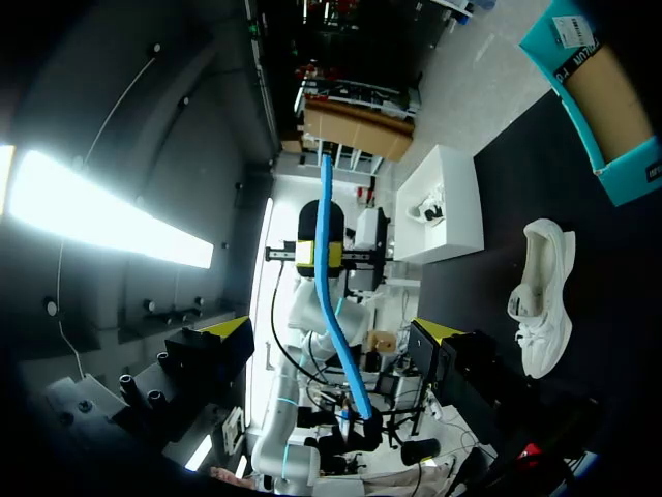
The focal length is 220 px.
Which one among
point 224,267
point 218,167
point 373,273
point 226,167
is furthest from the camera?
point 224,267

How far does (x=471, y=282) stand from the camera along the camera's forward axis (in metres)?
0.54

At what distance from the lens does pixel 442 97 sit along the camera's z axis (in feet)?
6.53

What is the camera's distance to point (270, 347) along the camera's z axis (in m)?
2.02

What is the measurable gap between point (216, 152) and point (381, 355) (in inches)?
168.12

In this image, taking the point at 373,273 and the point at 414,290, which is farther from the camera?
the point at 414,290

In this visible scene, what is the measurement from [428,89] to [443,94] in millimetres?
547

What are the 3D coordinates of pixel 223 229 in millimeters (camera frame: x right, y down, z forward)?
(-2424, -333, 4449)

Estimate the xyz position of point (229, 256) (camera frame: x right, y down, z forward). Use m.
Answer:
(-2.424, 0.279, 4.716)

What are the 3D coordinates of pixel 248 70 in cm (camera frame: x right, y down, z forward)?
(-135.8, -279.4, 251.5)

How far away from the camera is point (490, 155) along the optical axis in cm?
47.2

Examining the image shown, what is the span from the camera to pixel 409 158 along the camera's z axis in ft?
10.27

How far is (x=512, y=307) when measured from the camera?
0.789 feet

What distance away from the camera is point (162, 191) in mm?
2268

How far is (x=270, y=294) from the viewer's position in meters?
4.76

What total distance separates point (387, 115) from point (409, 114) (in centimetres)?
35.9

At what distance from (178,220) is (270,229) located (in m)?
2.41

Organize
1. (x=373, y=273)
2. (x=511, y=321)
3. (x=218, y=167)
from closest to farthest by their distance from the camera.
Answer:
(x=511, y=321) → (x=373, y=273) → (x=218, y=167)

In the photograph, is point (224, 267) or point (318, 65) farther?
point (224, 267)

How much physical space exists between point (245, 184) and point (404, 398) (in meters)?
5.33

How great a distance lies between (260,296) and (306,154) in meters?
3.67

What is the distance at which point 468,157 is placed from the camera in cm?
55.4
